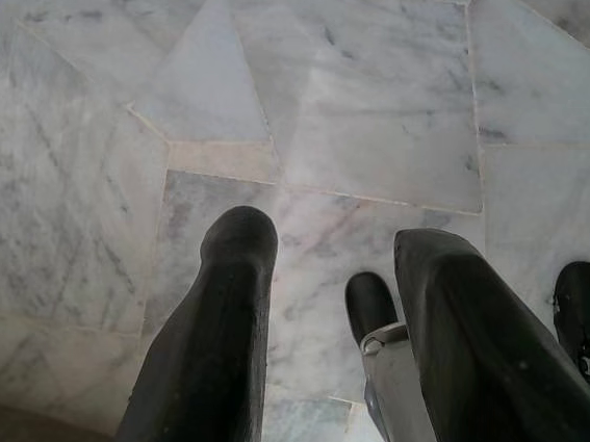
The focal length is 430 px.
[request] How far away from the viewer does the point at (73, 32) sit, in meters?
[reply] 0.703 m.
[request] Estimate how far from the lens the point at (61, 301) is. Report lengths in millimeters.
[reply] 703 mm.
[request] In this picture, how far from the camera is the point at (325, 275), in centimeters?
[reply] 64.3 cm.
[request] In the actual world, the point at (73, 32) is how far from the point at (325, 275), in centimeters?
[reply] 57.6 cm.
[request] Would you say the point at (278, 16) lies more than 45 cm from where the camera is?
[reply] Yes.
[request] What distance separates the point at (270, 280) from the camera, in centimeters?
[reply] 9.2 cm.
